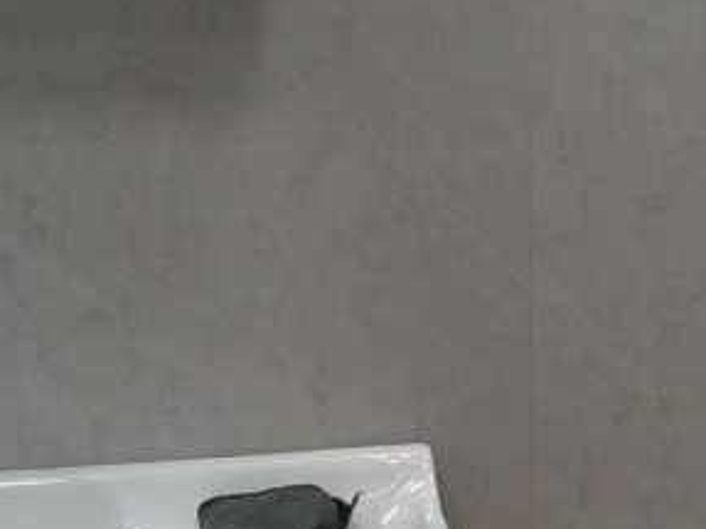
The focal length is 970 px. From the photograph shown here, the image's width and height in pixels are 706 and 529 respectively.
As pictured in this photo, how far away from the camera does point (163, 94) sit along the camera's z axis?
653 millimetres

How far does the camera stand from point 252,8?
0.648 meters

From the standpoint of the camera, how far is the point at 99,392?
674 millimetres

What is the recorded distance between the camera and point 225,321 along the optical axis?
671mm

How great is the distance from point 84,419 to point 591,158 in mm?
391

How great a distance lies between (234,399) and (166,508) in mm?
86

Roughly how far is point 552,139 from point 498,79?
54 mm

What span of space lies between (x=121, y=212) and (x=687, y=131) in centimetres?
38.7

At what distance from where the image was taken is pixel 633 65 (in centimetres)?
66.0

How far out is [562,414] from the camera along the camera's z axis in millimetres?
685

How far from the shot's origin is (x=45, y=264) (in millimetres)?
662

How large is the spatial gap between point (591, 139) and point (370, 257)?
174mm

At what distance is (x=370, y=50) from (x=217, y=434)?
27.9cm

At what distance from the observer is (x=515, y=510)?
69.2cm

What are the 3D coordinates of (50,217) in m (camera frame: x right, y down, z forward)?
(-0.191, -0.028, 0.659)

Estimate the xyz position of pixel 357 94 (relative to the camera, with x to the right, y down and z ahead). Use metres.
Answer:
(0.006, -0.110, 0.657)

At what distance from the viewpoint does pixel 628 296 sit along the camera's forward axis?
2.221 feet

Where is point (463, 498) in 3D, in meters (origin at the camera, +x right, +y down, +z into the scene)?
(0.081, 0.172, 0.690)
